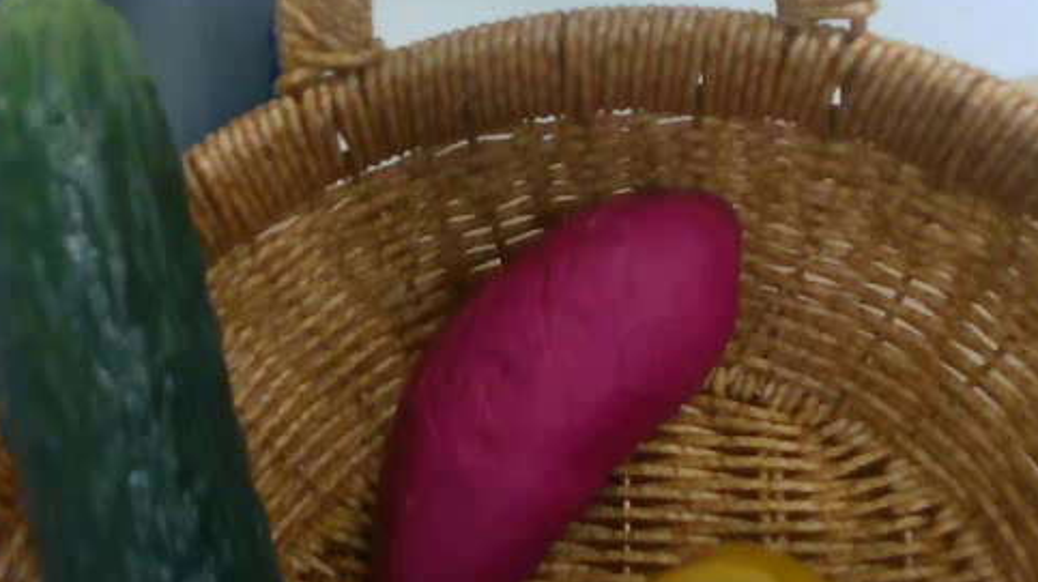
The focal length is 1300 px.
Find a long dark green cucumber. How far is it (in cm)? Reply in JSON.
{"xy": [125, 467], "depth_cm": 21.0}
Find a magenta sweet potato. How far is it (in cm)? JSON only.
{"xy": [544, 411], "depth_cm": 25.0}
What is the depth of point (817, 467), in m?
0.278
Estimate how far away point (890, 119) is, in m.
0.232
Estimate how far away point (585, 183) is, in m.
0.266
